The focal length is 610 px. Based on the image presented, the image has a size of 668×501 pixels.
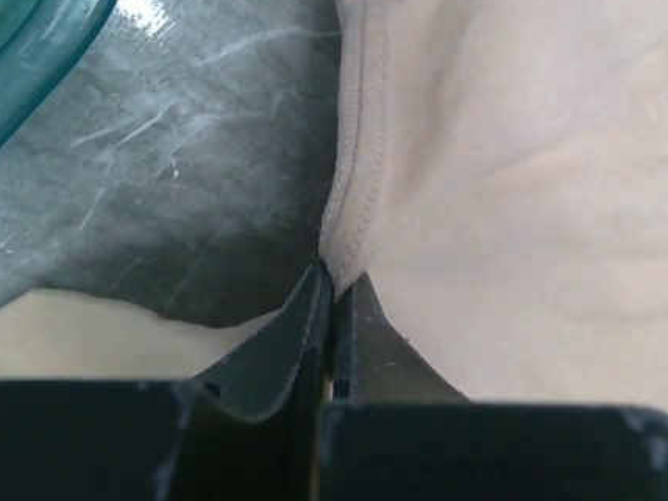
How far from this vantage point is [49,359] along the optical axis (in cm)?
24.8

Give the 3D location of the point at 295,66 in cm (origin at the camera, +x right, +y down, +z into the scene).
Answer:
(-1.6, -7.7, 25.3)

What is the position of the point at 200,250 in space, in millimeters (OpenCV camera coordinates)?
(-56, 0, 261)

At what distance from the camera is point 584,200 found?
31.9cm

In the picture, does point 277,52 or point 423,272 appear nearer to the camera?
point 277,52

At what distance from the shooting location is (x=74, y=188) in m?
0.24

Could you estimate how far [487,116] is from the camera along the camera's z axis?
28.3 centimetres

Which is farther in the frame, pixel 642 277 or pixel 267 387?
pixel 642 277

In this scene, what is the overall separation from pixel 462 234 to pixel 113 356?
0.17 meters

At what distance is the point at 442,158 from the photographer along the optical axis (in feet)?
0.92

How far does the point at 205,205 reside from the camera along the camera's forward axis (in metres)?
0.26

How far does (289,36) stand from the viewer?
0.813ft

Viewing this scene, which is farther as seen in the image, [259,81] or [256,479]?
[259,81]

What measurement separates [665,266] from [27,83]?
0.34m

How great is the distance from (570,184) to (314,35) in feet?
0.52

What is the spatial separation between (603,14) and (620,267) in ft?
0.46

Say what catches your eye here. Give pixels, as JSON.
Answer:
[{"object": "hem", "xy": [358, 111]}]

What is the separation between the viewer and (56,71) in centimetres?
15.0
